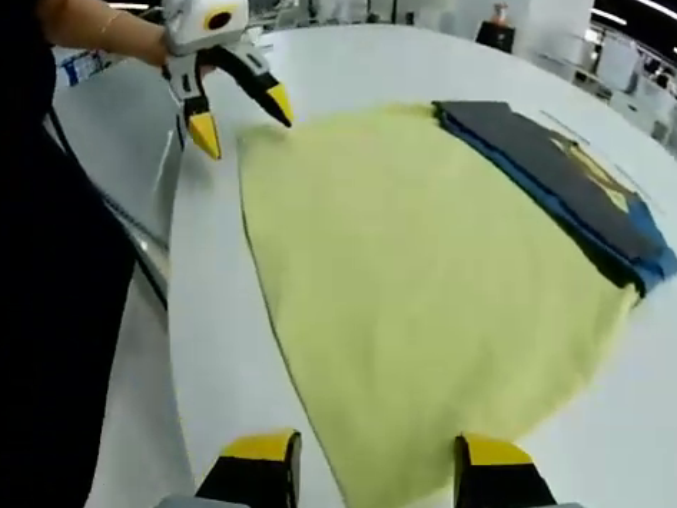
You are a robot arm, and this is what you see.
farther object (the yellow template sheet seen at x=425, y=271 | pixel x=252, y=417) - The yellow template sheet seen at x=425, y=271
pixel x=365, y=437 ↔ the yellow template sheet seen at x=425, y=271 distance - 9.8cm
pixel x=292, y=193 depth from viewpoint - 23.3cm
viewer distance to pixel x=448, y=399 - 12.1cm
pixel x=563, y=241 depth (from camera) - 17.6cm
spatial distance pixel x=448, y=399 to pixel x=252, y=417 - 9.4cm
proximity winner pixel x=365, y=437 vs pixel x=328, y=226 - Pixel x=365, y=437
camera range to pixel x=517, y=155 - 25.3cm
